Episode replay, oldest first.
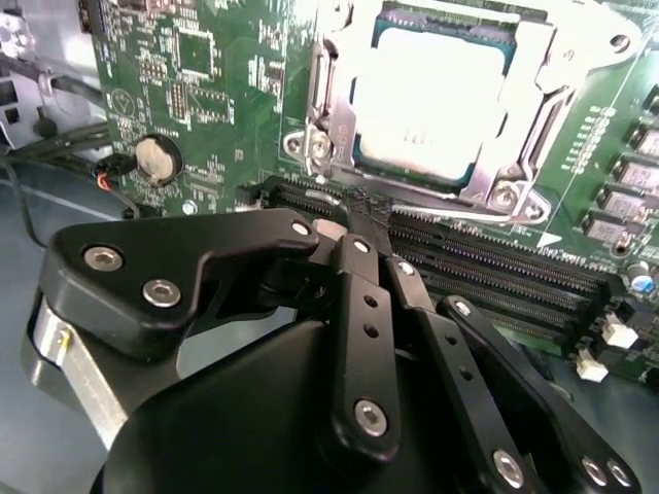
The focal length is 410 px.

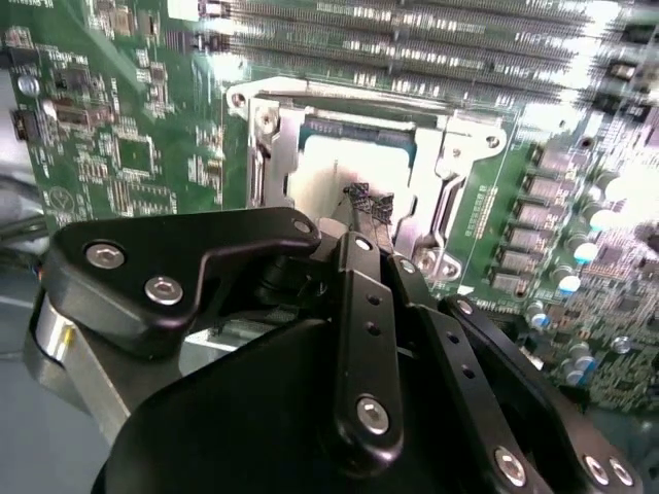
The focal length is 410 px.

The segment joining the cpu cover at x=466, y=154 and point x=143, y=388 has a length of 0.127 m.
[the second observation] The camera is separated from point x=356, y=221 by 0.138 m.
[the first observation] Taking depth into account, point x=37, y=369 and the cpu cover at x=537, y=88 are 0.144 m apart.
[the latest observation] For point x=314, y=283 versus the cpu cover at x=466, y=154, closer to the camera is point x=314, y=283.
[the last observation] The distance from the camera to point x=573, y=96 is 0.134 m.
